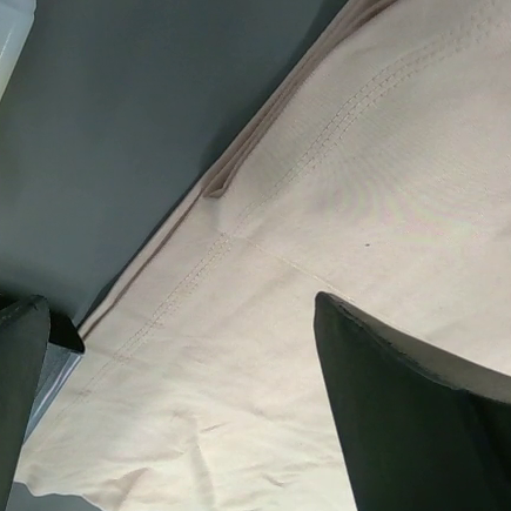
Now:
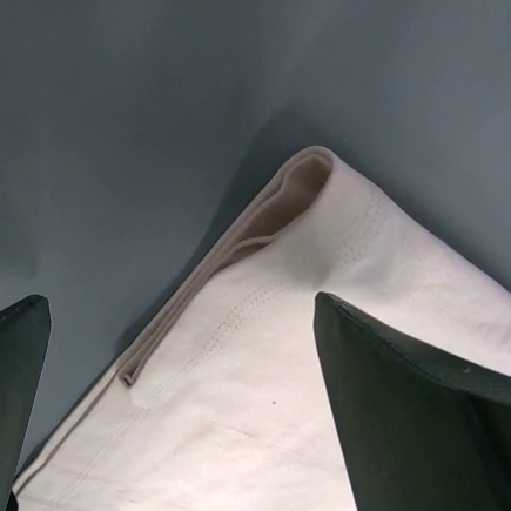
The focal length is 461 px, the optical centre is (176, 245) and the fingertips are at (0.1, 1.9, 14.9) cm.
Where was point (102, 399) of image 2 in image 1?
[183, 226]
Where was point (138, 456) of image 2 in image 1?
[211, 303]
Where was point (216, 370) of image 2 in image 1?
[311, 193]
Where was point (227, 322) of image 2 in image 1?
[336, 122]
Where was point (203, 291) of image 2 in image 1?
[314, 77]
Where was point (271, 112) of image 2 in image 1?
out of view
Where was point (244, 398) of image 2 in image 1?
[335, 236]
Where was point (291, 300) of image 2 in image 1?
[419, 91]
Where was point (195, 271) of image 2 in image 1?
[308, 54]
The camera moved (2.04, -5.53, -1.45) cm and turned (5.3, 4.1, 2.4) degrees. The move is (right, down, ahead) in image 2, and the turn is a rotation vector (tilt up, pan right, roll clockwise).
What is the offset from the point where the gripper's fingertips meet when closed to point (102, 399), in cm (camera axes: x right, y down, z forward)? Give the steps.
Same point in image 1: (183, 226)
Lens distortion: small
Without the rotation = (183, 226) rotated by (-5.3, -4.1, -2.4) degrees = (150, 269)
Parallax in y = 269 - 399 = -130 px
Pixels from centre = 269 - 245 = 24 px
Depth = (focal length * move down - pixels from centre * move ahead) / parallax = (461 * (-5.53) - 24 * (-1.45)) / (-130) = (-2549.33 - (-34.8)) / (-130) = -2514.53 / (-130) = 19.3 cm
Right of the camera = (x - centre x) * depth / focal length = (102 - 176) * 19.3 / 461 = -3.1 cm
Down from the camera = (y - centre y) * depth / focal length = (399 - 245) * 19.3 / 461 = 6.4 cm
Offset = (right, down, depth) - fingertips = (-3.1, 6.4, 19.3) - (0.1, 1.9, 14.9) = (-3.2, 4.5, 4.4) cm
Between the fingers? no
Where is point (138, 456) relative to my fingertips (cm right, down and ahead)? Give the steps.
Same point in image 1: (211, 303)
Lens distortion: small
Without the rotation = (211, 303) rotated by (-5.3, -4.1, -2.4) degrees = (182, 346)
Parallax in y = 346 - 456 = -110 px
Pixels from centre = 346 - 245 = 101 px
Depth = (focal length * move down - pixels from centre * move ahead) / parallax = (461 * (-5.53) - 101 * (-1.45)) / (-110) = (-2549.33 - (-146.45)) / (-110) = -2402.88 / (-110) = 21.8 cm
Right of the camera = (x - centre x) * depth / focal length = (138 - 176) * 21.8 / 461 = -1.8 cm
Down from the camera = (y - centre y) * depth / focal length = (456 - 245) * 21.8 / 461 = 10.0 cm
Offset = (right, down, depth) - fingertips = (-1.8, 10.0, 21.8) - (0.1, 1.9, 14.9) = (-1.9, 8.1, 6.9) cm
Between the fingers? no
